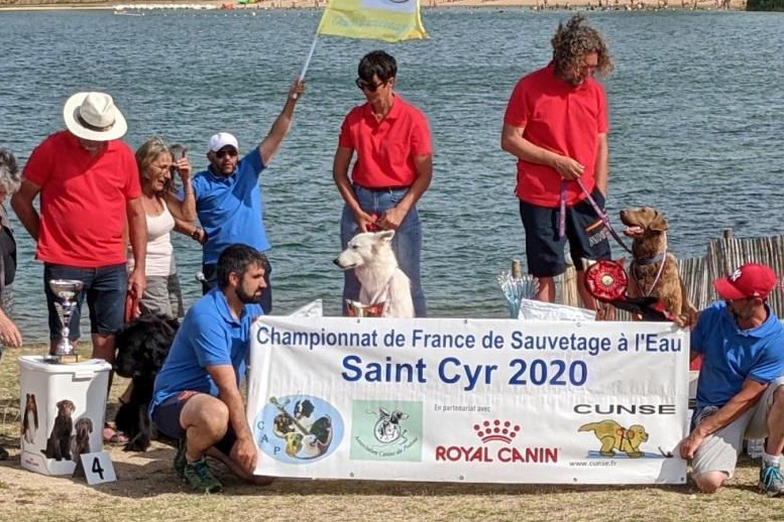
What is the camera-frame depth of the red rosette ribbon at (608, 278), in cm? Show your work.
Opposite edges: (584, 281), (627, 281)
Real size parallel to the image plane ≈ 25.0 cm
Size in the image = 627 - 584 = 43 px
Focal length ≈ 1520 px
Distance = focal length · real size / size in the image = 1520 · 25.0 / 43 = 883.7 cm
